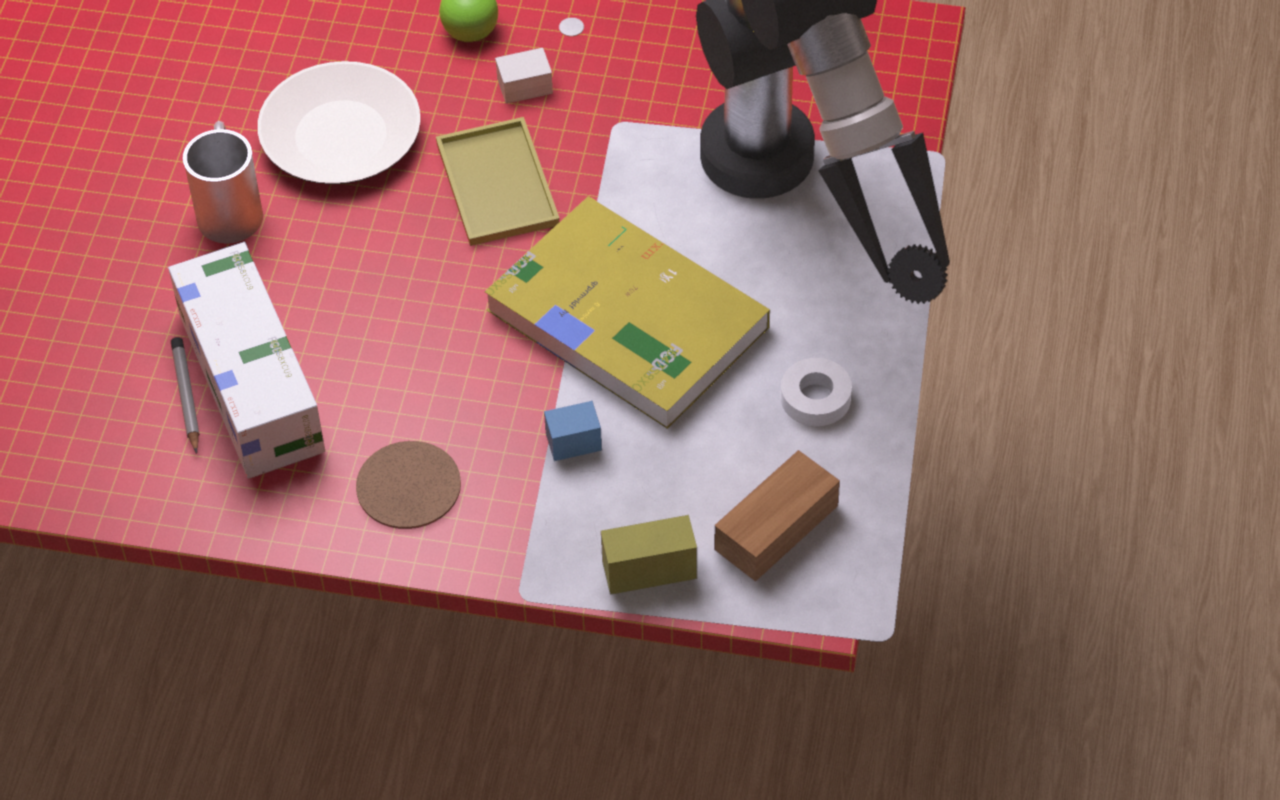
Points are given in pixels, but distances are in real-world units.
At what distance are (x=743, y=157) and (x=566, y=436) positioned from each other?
0.375 m

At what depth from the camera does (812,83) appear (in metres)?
2.515

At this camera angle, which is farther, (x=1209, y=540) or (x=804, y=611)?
(x=1209, y=540)

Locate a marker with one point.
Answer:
[185,391]

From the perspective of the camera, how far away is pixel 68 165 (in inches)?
114.52

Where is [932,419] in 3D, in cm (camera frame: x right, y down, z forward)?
(36.5, 2.4, 363.0)

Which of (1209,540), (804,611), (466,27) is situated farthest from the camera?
(1209,540)

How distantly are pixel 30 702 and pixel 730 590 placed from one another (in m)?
1.155

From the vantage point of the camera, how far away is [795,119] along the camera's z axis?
2.880 m

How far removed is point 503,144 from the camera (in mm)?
2911

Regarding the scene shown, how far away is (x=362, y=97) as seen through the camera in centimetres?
294.7

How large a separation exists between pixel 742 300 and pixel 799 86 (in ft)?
1.014

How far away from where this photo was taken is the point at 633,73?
2.969m

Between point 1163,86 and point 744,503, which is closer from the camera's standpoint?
point 744,503

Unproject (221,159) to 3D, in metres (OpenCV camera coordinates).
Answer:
(-0.409, -0.235, 2.839)

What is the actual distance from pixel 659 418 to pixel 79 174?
25.91 inches

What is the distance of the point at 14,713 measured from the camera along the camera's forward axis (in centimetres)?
340.1

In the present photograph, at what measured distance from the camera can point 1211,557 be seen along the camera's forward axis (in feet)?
11.481
